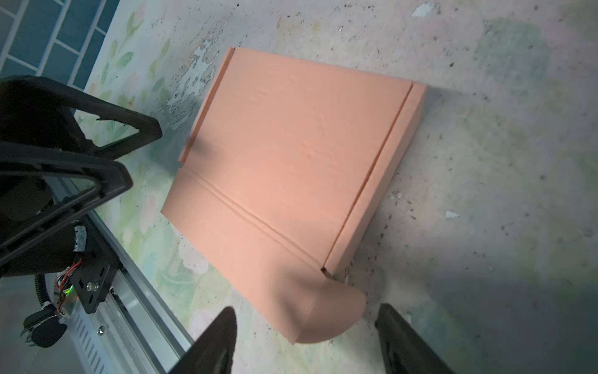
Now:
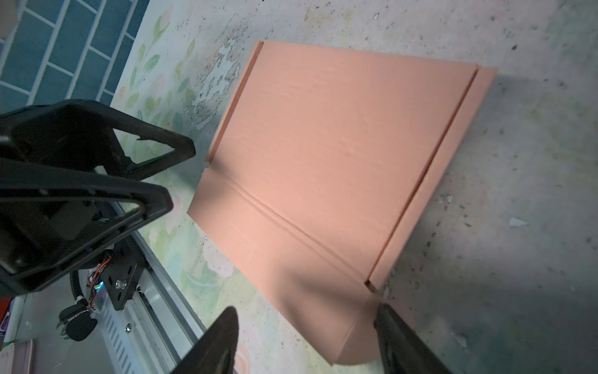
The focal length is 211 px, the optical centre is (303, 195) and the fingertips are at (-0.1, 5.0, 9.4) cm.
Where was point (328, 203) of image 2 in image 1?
[291, 200]
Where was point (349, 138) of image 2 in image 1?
[310, 141]
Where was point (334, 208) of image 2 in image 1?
[297, 204]
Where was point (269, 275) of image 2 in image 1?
[240, 269]
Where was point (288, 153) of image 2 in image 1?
[256, 154]
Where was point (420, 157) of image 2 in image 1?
[367, 159]
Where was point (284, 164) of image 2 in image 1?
[253, 164]
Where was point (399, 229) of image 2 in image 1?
[349, 222]
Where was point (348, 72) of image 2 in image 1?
[310, 81]
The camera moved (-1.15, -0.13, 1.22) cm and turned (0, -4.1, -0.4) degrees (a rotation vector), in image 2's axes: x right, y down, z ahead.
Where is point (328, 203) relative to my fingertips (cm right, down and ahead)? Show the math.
In image 1: (291, 200)
Lens distortion: small
With the camera's turn undone = (291, 200) rotated by (0, 4.1, 0.4) degrees = (306, 200)
Disparity in x = 306 − 328 = -22 px
Pixels from centre = 306 − 303 = 3 px
Depth = (focal length × move right − pixels from centre × move ahead) / disparity = (211 × (-1.15) − 3 × 1.22) / (-22) = (-242.65 − 3.66) / (-22) = -246.31 / (-22) = 11.2 cm
Right of the camera = (x − centre x) × depth / focal length = (328 − 303) × 11.2 / 211 = 1.3 cm
Down from the camera = (y − centre y) × depth / focal length = (203 − 195) × 11.2 / 211 = 0.4 cm
From the fingertips = (right, down, depth) − fingertips = (1.3, 0.4, 11.2) − (-0.1, 5.0, 9.4) = (1.4, -4.6, 1.8) cm
Between the fingers? no
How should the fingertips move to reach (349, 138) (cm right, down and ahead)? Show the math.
In image 1: (310, 141)
Lens distortion: small
With the camera's turn undone = (310, 141) rotated by (0, 4.1, 0.4) degrees = (326, 141)
Disparity in x = 326 − 349 = -23 px
Pixels from centre = 326 − 303 = 23 px
Depth = (focal length × move right − pixels from centre × move ahead) / disparity = (211 × (-1.15) − 23 × 1.22) / (-23) = (-242.65 − 28.06) / (-23) = -270.71 / (-23) = 11.8 cm
Right of the camera ≈ 2.6 cm
Down from the camera ≈ -3.0 cm
From the fingertips = (right, down, depth) − fingertips = (2.6, -3.0, 11.8) − (-0.1, 5.0, 9.4) = (2.7, -8.0, 2.4) cm
Between the fingers? no
